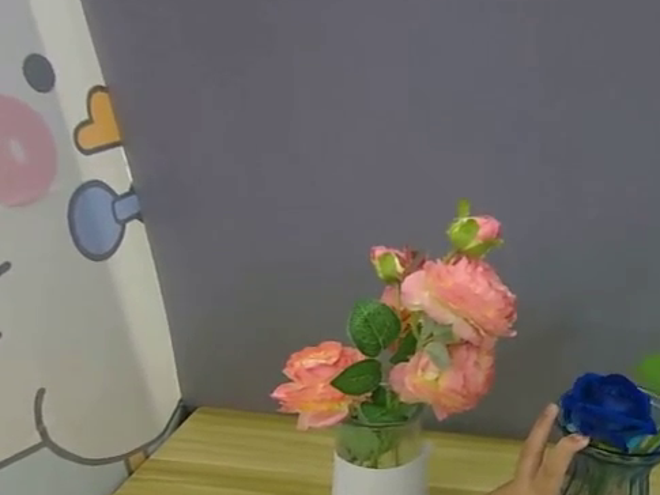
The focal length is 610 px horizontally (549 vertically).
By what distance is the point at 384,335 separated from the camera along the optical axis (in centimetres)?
41.7

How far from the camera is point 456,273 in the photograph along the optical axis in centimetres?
37.3

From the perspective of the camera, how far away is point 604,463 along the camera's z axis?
0.377 meters

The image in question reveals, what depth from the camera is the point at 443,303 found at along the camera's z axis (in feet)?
1.204

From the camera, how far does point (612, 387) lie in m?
0.375

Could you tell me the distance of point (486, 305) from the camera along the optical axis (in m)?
0.364

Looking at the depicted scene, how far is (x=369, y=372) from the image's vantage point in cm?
42.7

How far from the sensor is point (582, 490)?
40.9 centimetres

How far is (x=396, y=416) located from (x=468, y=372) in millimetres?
66

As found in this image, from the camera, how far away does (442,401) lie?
405 mm

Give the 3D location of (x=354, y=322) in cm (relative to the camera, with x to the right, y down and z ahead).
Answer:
(1.4, 5.3, 41.4)

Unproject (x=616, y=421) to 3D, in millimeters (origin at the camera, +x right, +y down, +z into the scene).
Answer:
(183, 126, 368)

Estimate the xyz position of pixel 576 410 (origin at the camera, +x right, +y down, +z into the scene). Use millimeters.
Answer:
(157, 118, 377)
